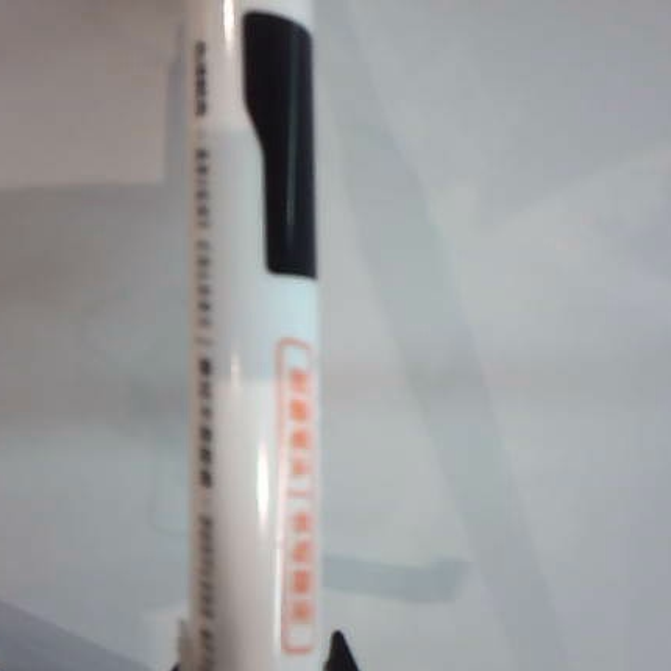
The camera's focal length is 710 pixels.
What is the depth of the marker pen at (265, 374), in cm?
8.6
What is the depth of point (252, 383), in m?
0.085
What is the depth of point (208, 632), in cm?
8.4
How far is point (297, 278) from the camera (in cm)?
8.9
